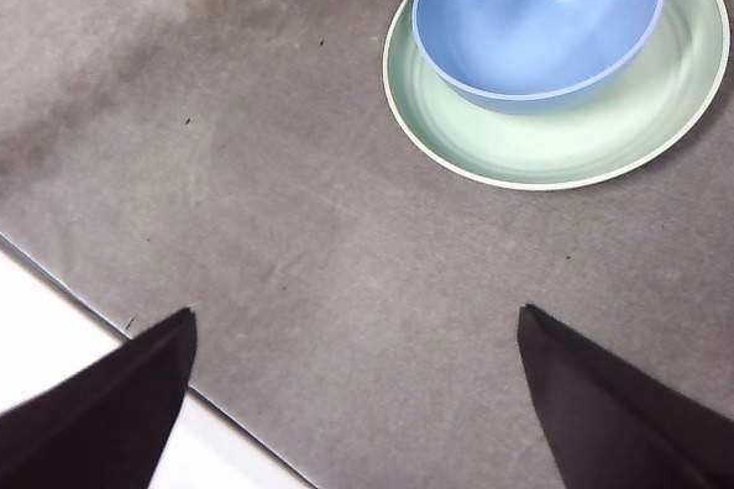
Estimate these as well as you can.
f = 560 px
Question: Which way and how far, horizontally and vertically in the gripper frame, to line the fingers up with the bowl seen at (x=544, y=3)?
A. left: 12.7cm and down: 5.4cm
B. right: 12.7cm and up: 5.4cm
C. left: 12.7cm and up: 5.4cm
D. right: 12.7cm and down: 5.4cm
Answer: B. right: 12.7cm and up: 5.4cm

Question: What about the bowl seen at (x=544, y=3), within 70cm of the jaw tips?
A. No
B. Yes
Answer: B. Yes

